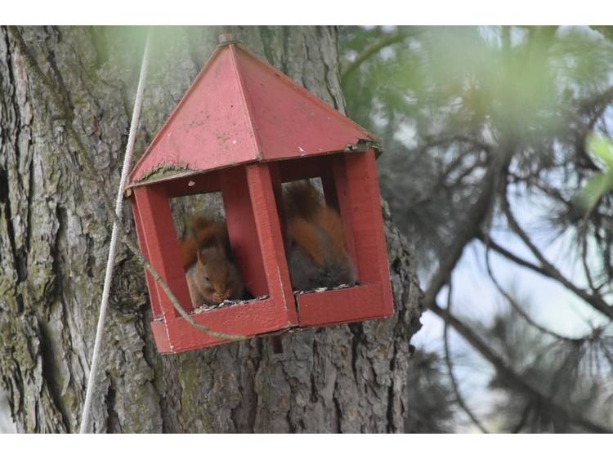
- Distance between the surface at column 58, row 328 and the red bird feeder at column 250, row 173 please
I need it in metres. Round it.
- Around 0.6 meters, point to point.
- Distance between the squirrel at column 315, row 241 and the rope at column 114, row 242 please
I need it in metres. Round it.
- Around 0.3 meters, point to point.
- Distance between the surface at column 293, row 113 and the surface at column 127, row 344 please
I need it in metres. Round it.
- Around 0.5 meters, point to point.
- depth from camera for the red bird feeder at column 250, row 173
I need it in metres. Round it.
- Roughly 1.7 meters from the viewpoint.
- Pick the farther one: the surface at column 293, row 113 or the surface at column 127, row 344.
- It's the surface at column 127, row 344.
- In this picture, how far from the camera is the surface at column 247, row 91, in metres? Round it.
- It's about 1.8 meters away.
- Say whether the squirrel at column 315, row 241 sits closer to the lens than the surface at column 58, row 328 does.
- Yep
